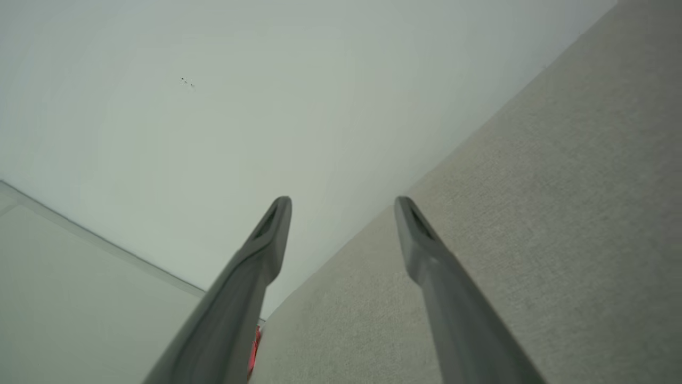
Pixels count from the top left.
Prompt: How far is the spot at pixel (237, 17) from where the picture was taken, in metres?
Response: The camera is 0.53 m from the spot at pixel (237, 17).

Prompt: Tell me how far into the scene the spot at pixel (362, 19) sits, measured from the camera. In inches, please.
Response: Estimated at 20 in.

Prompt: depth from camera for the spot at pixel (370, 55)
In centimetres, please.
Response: About 53 cm from the camera.

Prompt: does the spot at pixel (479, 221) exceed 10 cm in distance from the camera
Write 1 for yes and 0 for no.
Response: 1

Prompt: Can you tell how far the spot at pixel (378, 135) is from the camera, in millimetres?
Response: The spot at pixel (378, 135) sits about 615 mm away.

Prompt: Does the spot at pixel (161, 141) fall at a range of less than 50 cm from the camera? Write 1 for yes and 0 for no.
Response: 0

